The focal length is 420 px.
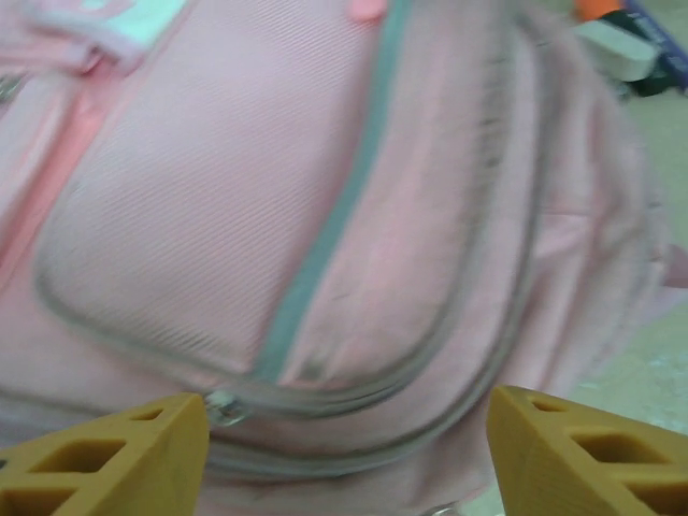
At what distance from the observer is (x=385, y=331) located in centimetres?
14.2

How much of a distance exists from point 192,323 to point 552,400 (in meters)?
0.10

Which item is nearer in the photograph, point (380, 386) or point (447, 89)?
point (380, 386)

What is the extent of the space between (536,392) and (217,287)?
9.8cm

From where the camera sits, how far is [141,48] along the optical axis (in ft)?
0.60

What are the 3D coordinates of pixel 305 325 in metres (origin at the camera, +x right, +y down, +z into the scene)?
(-0.011, 0.022, 0.136)

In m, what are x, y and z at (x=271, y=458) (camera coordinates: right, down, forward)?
(-0.024, 0.070, 0.147)

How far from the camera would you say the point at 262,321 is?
13.6 cm

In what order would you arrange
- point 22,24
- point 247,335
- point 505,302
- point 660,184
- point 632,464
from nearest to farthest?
point 632,464, point 247,335, point 505,302, point 22,24, point 660,184

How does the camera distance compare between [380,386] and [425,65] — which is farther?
[425,65]

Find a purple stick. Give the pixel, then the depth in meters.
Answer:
[669,59], 0.299 meters

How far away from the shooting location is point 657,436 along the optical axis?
6.7 cm

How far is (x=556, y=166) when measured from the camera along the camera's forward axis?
0.19 m

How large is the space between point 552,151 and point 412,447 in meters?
0.14

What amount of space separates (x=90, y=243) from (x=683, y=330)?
0.30 metres

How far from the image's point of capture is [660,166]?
0.28 metres

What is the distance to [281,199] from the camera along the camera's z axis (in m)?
0.15

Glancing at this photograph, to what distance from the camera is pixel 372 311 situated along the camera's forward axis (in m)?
0.14
